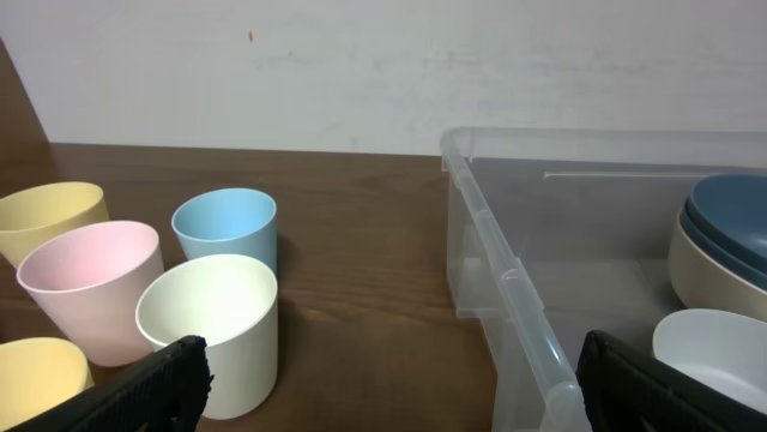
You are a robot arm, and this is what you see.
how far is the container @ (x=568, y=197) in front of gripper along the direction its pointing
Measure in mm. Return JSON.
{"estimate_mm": 251}

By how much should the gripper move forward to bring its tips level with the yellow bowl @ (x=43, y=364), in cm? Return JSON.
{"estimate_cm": 7.5}

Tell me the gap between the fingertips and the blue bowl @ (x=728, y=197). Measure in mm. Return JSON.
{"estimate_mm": 384}

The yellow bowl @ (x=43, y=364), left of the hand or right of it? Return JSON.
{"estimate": "left"}

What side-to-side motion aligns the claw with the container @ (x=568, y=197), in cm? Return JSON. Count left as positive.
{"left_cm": -16.4}

